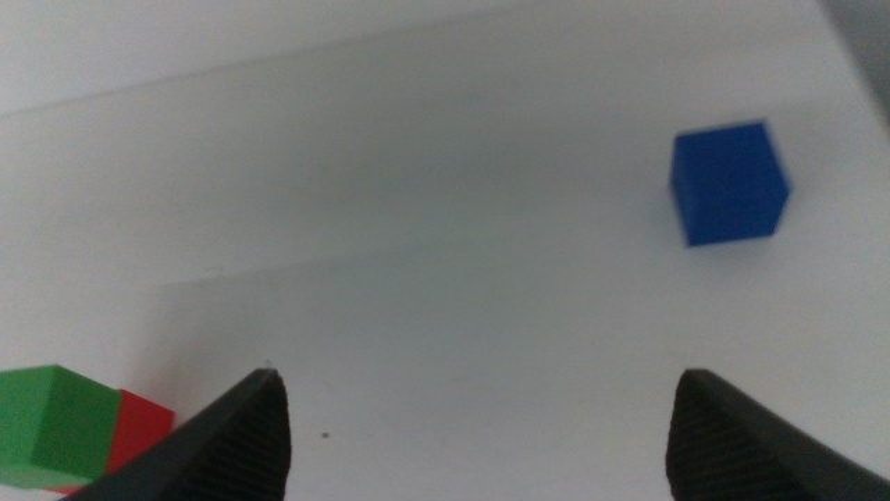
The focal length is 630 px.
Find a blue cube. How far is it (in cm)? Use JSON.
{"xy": [730, 188], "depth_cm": 34.1}
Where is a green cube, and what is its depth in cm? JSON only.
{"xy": [57, 405], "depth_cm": 31.5}
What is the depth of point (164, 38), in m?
0.565
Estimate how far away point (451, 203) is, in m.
0.450
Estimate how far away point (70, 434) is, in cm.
31.9
